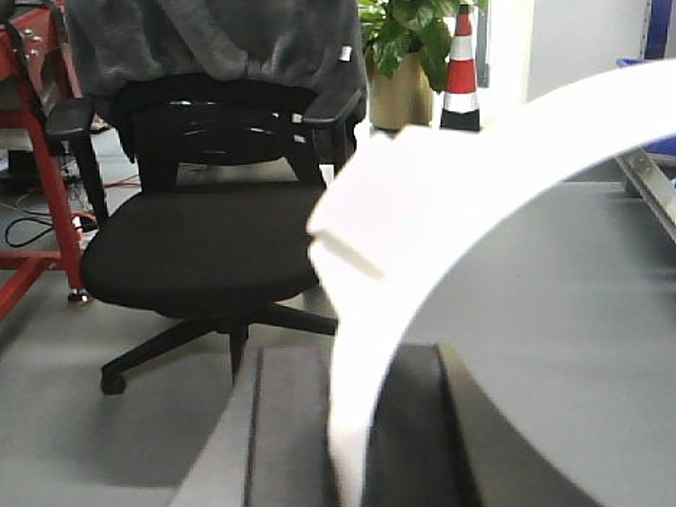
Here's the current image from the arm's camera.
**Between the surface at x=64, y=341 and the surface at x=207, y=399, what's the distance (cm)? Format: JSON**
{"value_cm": 47.9}

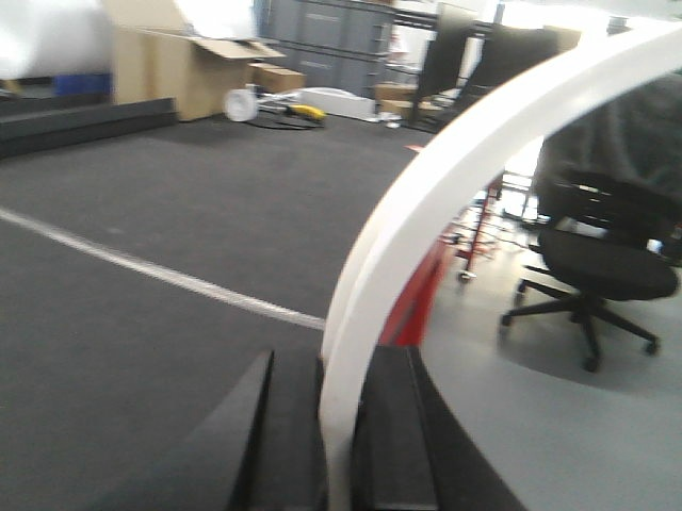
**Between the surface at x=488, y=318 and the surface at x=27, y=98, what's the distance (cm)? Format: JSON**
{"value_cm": 191.5}

